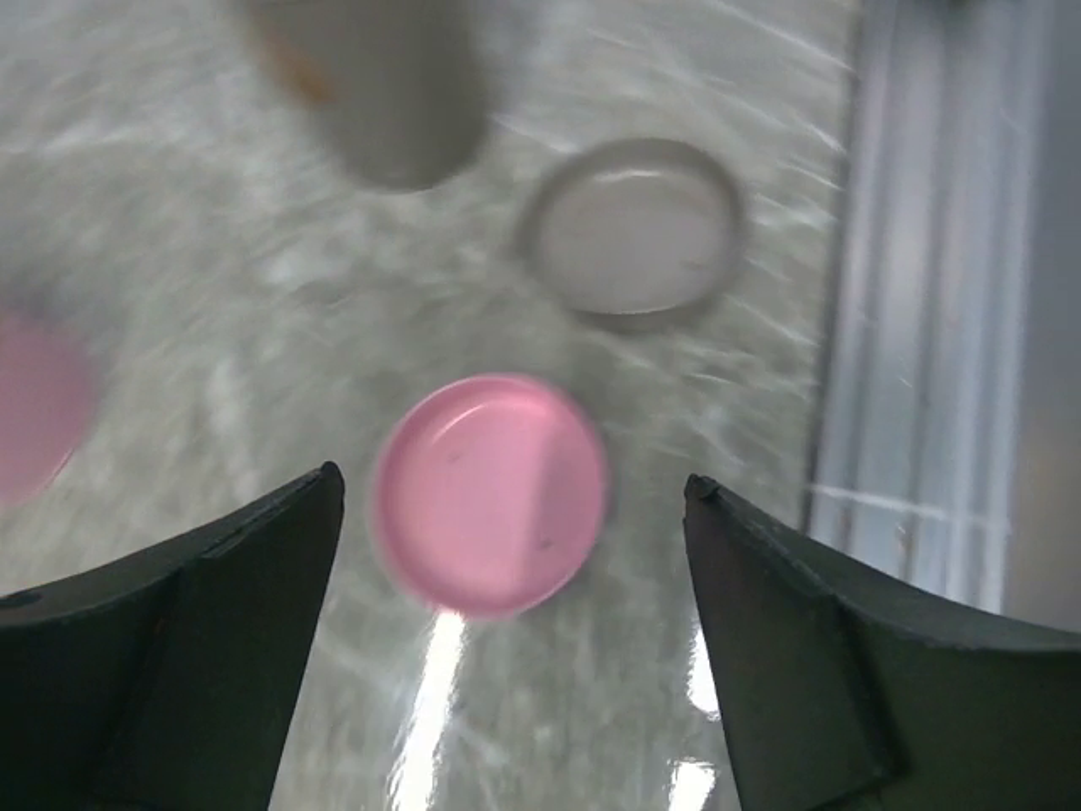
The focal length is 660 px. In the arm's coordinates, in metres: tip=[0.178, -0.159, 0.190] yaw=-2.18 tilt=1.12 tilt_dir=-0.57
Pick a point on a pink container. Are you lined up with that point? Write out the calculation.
Pink container: pixel (490, 489)
Where the gripper would land, going straight down: (552, 529)
Gap right in the image ≈ -0.030 m
Gap up in the image ≈ 0.019 m
Image right, in the arm's axes = (cos(yaw), sin(yaw)) = (cos(-2.18), sin(-2.18)) = (-0.572, -0.820)
Image up, in the arm's axes = (-sin(yaw), cos(yaw)) = (0.820, -0.572)
Move = gap right · image right + gap up · image up = -0.030 · (-0.572, -0.820) + 0.019 · (0.820, -0.572) = (0.033, 0.014) m
New position = tip + move = (0.178, -0.159) + (0.033, 0.014) = (0.211, -0.145) m
Length of the move = √(0.033² + 0.014²) = 0.036 m
Lined up (within 0.02 m)? 0.036 ≥ 0.02, so no
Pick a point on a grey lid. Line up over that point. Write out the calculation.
Grey lid: pixel (632, 228)
Where the gripper would land, going straight down: (552, 529)
Gap right in the image ≈ 0.041 m
Gap up in the image ≈ 0.160 m
Image right, in the arm's axes = (cos(yaw), sin(yaw)) = (cos(-2.18), sin(-2.18)) = (-0.572, -0.820)
Image up, in the arm's axes = (-sin(yaw), cos(yaw)) = (0.820, -0.572)
Move = gap right · image right + gap up · image up = 0.041 · (-0.572, -0.820) + 0.160 · (0.820, -0.572) = (0.108, -0.125) m
New position = tip + move = (0.178, -0.159) + (0.108, -0.125) = (0.286, -0.284) m
Length of the move = √(0.108² + (-0.125)²) = 0.165 m
Lined up already (within 0.02 m)? 0.165 ≥ 0.02, so no
